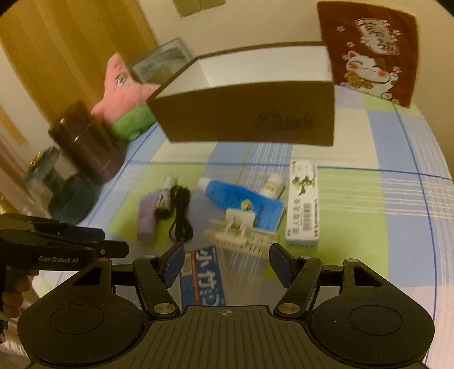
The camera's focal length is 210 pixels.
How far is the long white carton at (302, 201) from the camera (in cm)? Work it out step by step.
Real size: about 3.8 cm
Edges: (287, 201), (318, 203)
Size in pixels = sqrt((318 - 287)^2 + (203 - 201)^2) = 31 px
Distance = focal length * real size / size in pixels = 210 * 3.8 / 31 = 25.7 cm
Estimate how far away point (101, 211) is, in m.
0.391
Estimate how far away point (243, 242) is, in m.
0.216
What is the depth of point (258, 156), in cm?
35.3
